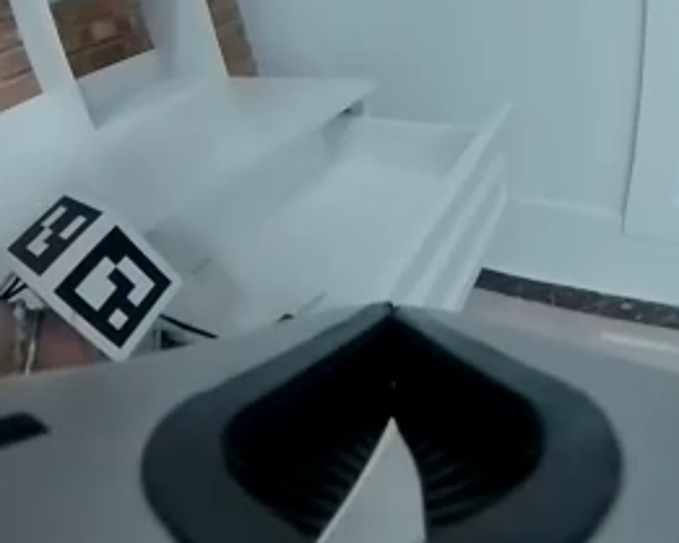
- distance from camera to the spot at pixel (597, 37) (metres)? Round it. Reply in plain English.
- 0.49 m or so.
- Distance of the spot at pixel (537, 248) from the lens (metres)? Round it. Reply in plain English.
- Close to 0.90 m.
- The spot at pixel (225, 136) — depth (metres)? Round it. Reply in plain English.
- Its depth is about 0.49 m.
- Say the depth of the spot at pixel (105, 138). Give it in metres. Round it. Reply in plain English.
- Somewhere near 0.57 m.
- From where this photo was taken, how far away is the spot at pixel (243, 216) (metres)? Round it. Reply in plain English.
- The depth is 0.53 m.
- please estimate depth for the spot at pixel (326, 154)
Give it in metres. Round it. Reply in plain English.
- The spot at pixel (326, 154) sits about 0.61 m away.
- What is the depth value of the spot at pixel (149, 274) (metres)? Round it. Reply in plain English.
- 0.24 m, roughly.
